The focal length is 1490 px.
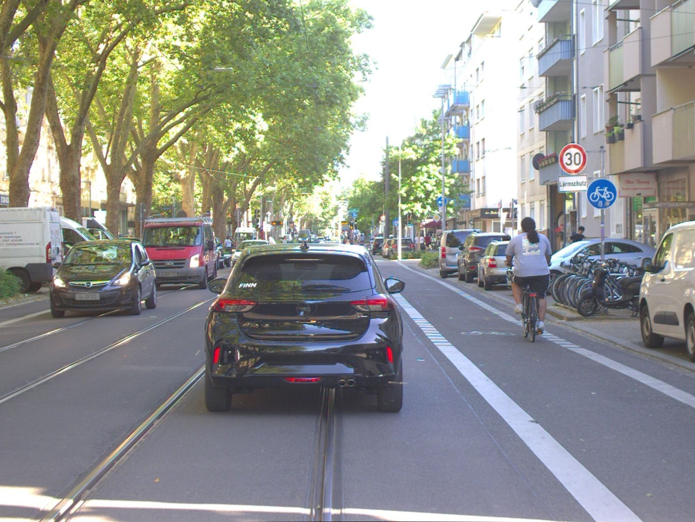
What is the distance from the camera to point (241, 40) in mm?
62331

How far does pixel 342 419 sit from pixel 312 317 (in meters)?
1.01

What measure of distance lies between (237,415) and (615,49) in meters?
48.2

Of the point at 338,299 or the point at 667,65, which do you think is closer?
the point at 338,299

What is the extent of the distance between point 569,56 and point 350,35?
11.6 meters

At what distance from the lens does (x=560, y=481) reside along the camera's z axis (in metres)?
9.43

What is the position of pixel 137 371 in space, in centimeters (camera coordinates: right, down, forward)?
(-232, 121, 1650)

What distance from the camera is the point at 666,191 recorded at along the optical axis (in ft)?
161

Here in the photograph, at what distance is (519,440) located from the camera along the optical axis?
37.4ft

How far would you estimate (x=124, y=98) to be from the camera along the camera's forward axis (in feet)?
243

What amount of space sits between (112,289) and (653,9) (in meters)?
29.4

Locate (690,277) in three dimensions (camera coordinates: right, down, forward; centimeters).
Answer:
(447, 21, 1932)

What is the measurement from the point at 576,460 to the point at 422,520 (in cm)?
255

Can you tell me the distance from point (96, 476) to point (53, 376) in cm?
686

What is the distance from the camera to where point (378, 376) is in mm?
11983

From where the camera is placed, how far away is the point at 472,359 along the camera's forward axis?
18466 mm

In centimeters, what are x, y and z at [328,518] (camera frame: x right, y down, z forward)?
(-11, 141, 821)

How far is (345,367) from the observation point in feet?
39.0

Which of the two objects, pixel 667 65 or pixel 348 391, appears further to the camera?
pixel 667 65

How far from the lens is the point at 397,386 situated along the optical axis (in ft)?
39.5

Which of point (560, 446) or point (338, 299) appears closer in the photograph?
point (560, 446)

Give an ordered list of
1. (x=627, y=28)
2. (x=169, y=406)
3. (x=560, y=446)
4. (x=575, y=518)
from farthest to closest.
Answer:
(x=627, y=28) > (x=169, y=406) > (x=560, y=446) > (x=575, y=518)

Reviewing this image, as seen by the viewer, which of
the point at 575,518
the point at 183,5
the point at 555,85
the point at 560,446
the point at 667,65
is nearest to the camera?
the point at 575,518
